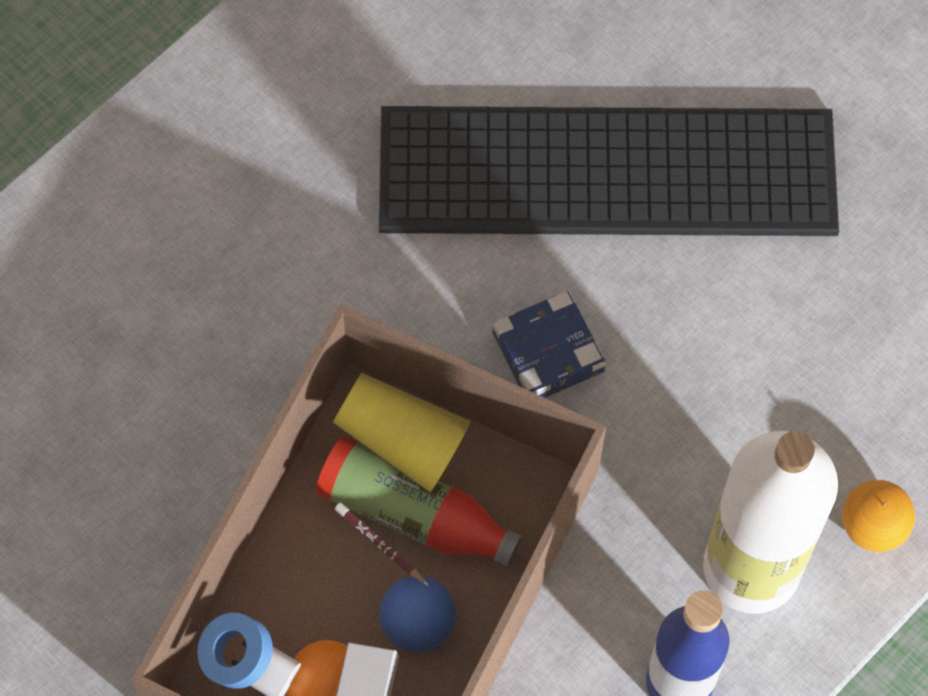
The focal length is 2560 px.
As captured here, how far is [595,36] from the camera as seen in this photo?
2.504m

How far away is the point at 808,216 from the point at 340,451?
19.84 inches

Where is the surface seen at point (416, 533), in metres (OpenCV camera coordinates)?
(-0.042, 0.164, 2.267)

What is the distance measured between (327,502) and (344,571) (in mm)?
68

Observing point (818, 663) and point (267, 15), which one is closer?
point (818, 663)

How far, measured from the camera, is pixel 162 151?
2454mm

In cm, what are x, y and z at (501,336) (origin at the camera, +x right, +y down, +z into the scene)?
(3.4, -1.0, 235.5)

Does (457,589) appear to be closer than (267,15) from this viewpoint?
Yes

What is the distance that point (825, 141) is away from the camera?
2.447 metres

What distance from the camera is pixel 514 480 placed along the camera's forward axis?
7.639 ft

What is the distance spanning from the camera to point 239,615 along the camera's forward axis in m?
2.167

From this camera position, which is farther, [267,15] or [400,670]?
[267,15]

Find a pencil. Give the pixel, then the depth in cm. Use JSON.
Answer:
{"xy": [379, 542], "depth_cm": 224.1}

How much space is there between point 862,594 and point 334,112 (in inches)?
26.83

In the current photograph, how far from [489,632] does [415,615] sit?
9.2 cm

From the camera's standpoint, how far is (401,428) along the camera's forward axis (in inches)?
87.41

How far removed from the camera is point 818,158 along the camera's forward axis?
7.995ft

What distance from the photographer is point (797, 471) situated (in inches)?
79.47
